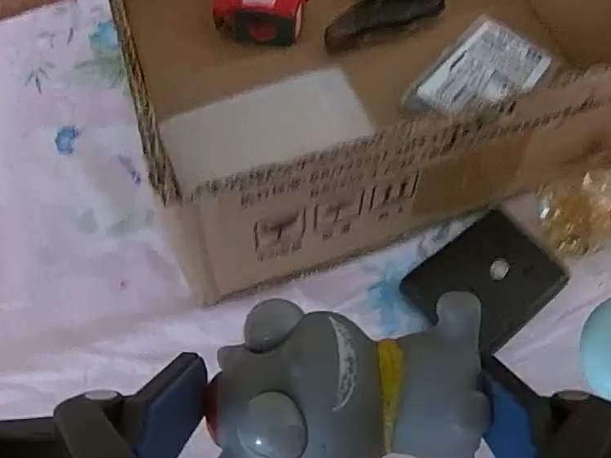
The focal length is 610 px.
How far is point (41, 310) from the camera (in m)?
0.244
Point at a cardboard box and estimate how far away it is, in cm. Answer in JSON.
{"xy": [266, 223], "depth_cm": 22.0}
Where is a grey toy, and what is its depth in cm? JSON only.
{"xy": [307, 404], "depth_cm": 12.3}
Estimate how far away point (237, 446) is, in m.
0.126
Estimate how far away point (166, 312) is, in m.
0.250
